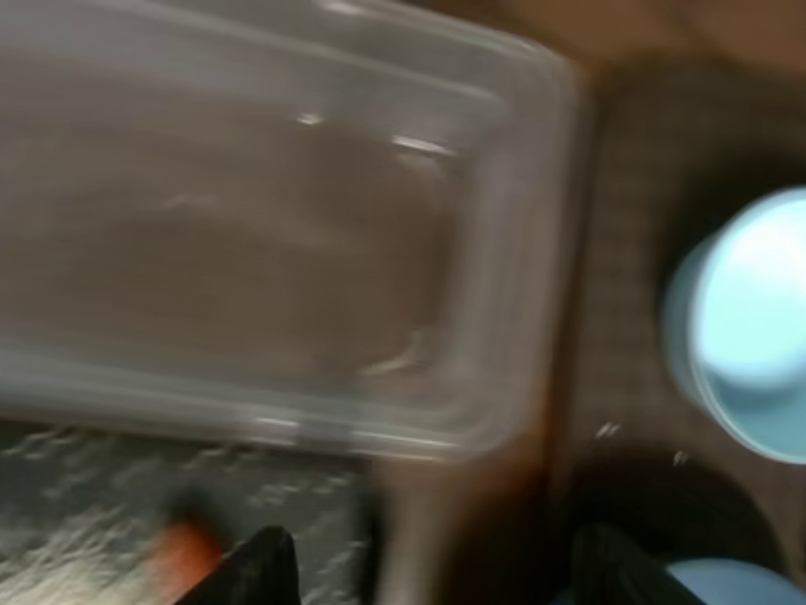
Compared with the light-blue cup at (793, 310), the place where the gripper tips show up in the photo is lower.
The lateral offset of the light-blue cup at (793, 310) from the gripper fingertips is 186 millimetres right.
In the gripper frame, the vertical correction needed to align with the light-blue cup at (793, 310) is 53 millimetres down.
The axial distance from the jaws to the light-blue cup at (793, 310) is 219 millimetres.
